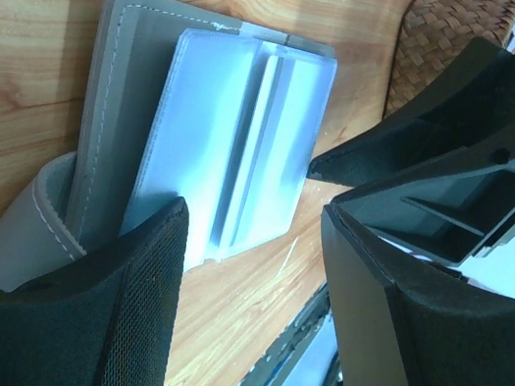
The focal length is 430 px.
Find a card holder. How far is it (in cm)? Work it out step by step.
Pixel: (235, 125)
Opposite edges: (193, 265), (262, 40)
Span in pixels = √((262 − 193)² + (265 − 40)²) = 235 px
Actual span ≈ 9.0 cm
Distance = focal length × actual span ÷ span in pixels = 430 × 9.0 ÷ 235 = 16.5 cm
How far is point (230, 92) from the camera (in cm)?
14.3
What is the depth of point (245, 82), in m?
0.149
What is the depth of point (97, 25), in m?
0.103
